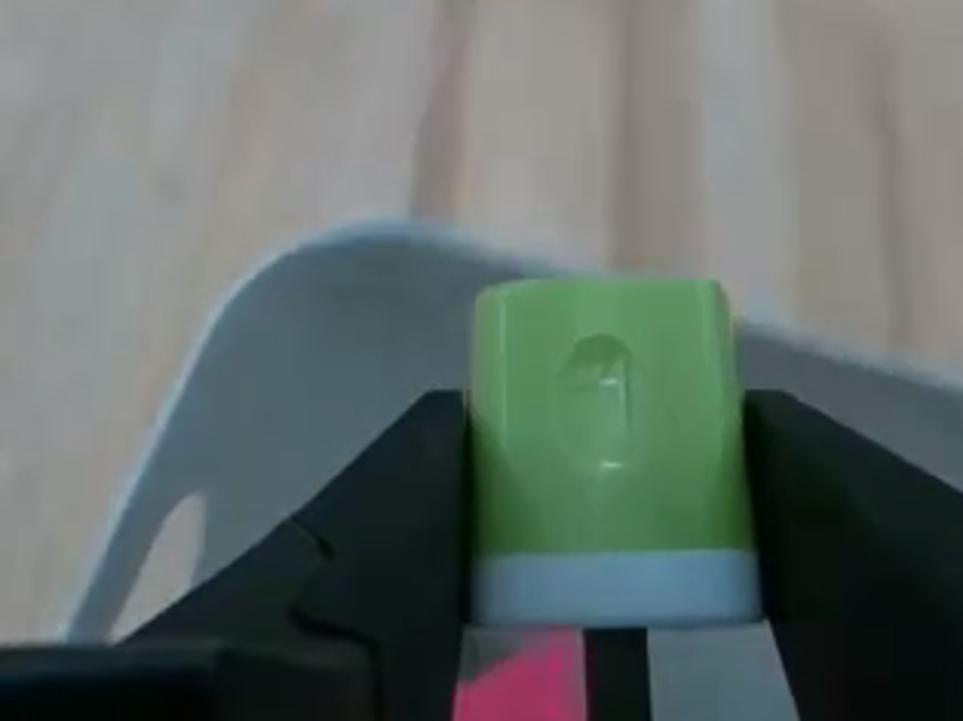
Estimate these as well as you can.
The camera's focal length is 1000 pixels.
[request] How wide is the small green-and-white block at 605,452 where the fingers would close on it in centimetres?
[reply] 2.5
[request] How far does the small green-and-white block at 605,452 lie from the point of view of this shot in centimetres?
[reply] 9.0
